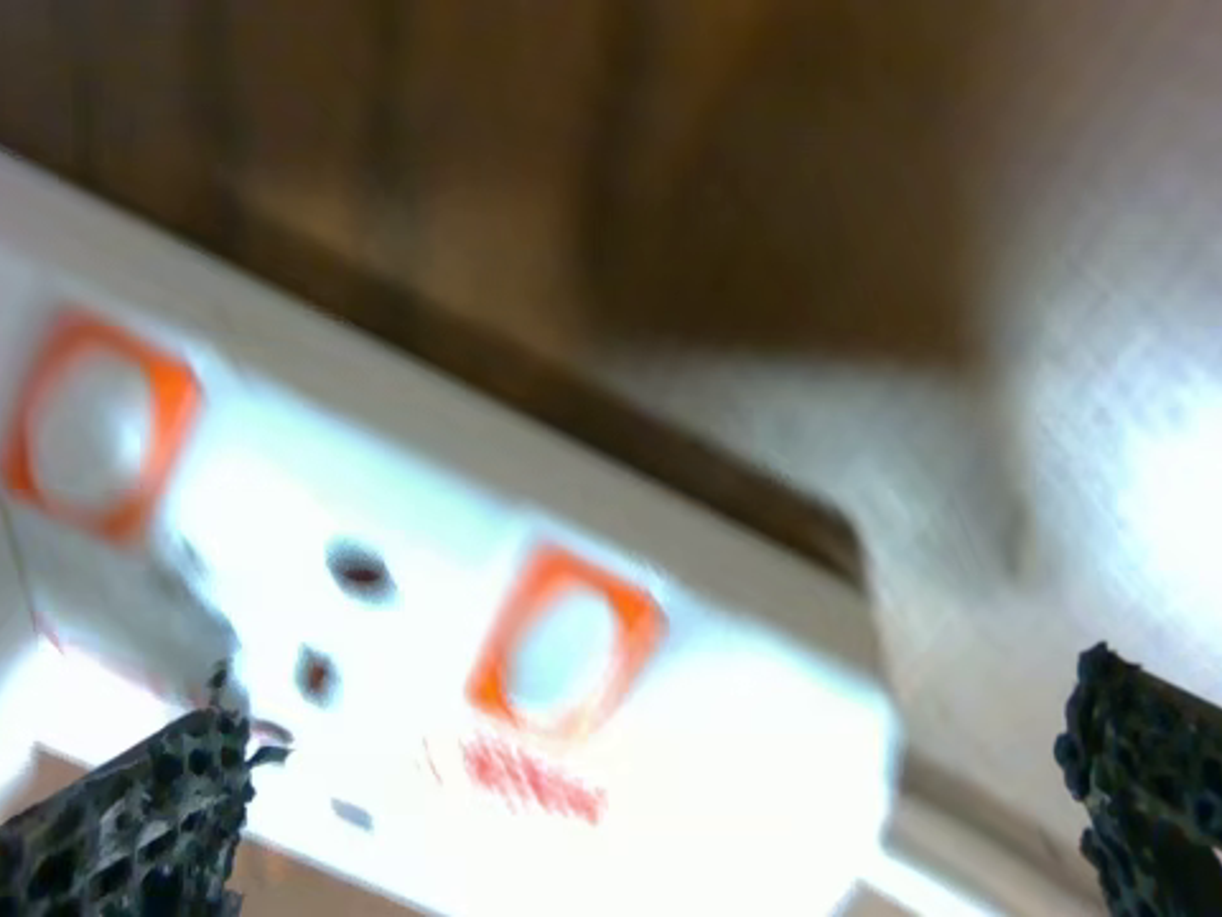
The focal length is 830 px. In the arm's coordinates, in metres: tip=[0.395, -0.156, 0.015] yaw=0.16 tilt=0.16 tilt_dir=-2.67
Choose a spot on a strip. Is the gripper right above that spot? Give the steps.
Strip: pixel (576, 714)
Going straight down, the gripper lands at: (619, 758)
Error right in the image ≈ -0.005 m
Error up in the image ≈ 0.007 m
Image right, in the arm's axes = (cos(yaw), sin(yaw)) = (cos(0.16), sin(0.16)) = (0.987, 0.159)
Image up, in the arm's axes = (-sin(yaw), cos(yaw)) = (-0.159, 0.987)
Move = error right × image right + error up × image up = -0.005 × (0.987, 0.159) + 0.007 × (-0.159, 0.987) = (-0.006, 0.006) m
New position = tip + move = (0.395, -0.156) + (-0.006, 0.006) = (0.389, -0.150) m
Distance to move = √((-0.006)² + 0.006²) = 0.008 m
Lined up (within 0.02 m)? 0.008 < 0.02, so yes
